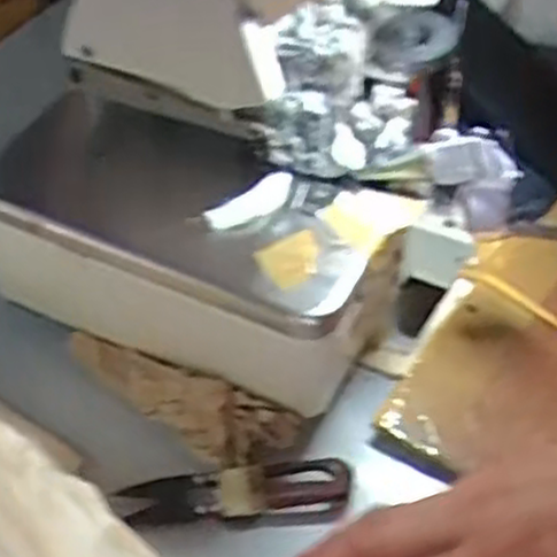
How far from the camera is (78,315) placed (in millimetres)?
502

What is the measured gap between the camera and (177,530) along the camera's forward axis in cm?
44.2

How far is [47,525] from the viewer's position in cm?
38.1

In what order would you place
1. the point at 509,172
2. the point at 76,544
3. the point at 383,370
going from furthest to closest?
1. the point at 383,370
2. the point at 509,172
3. the point at 76,544

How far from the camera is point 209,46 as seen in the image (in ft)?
1.709

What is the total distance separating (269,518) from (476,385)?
0.132 metres

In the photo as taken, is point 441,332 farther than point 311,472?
Yes

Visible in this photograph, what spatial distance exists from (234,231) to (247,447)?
0.109 metres

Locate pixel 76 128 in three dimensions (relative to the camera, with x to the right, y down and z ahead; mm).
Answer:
(-118, -88, 520)

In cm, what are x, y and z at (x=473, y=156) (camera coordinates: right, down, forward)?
(9.5, -6.0, 45.0)

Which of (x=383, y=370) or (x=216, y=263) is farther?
(x=383, y=370)

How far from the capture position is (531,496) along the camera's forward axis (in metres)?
0.364

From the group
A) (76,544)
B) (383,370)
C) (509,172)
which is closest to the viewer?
(76,544)

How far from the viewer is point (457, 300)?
53.4 centimetres

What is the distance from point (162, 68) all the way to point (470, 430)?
0.878ft

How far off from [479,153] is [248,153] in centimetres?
11.9

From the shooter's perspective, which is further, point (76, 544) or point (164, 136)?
point (164, 136)

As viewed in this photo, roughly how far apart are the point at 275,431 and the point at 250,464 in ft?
0.069

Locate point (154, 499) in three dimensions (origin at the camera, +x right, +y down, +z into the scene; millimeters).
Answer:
(-62, 111, 453)

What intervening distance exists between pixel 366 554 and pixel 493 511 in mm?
52

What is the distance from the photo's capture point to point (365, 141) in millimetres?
516

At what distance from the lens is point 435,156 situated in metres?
0.454

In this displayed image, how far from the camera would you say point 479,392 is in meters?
0.488
